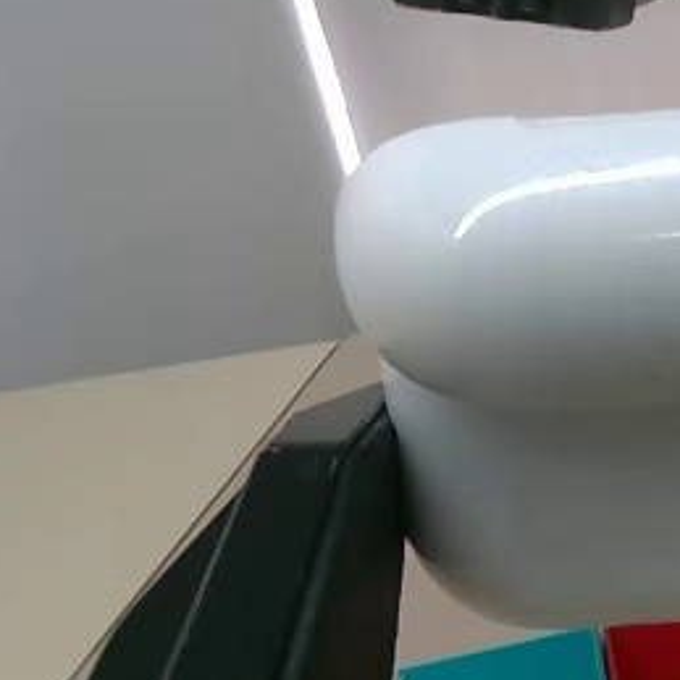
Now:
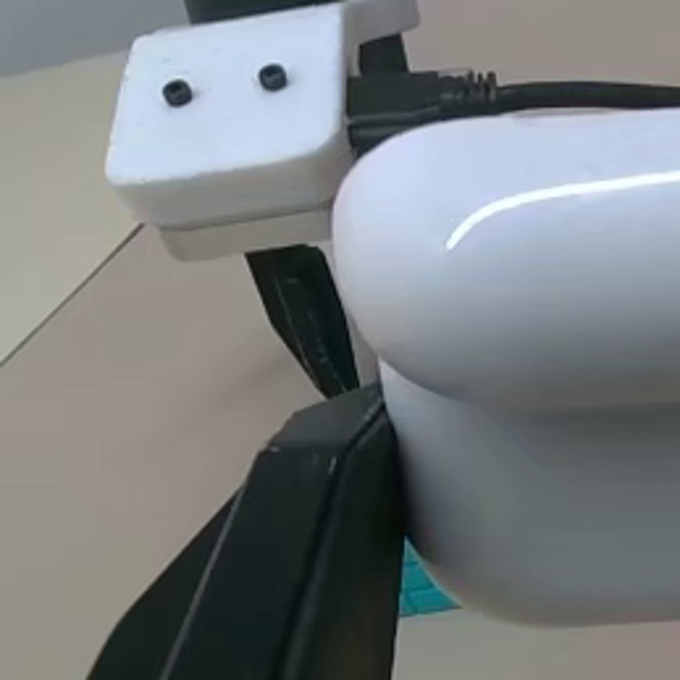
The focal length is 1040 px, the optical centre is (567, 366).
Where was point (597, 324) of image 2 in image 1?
moved
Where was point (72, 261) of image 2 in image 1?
[46, 656]
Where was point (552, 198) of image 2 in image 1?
moved
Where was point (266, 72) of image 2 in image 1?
hidden
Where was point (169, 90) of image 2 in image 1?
hidden
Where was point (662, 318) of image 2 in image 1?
moved
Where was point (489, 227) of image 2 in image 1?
moved
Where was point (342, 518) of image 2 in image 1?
on the gripper
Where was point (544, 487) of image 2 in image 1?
moved
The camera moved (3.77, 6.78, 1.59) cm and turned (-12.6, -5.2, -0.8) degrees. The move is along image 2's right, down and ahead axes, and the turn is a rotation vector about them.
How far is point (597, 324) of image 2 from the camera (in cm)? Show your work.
In image 1: it moved, so can't triangulate
Depth by eye ≈ 7.2 cm
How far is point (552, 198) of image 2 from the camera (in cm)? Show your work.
In image 1: it moved, so can't triangulate
Depth by eye ≈ 7.2 cm
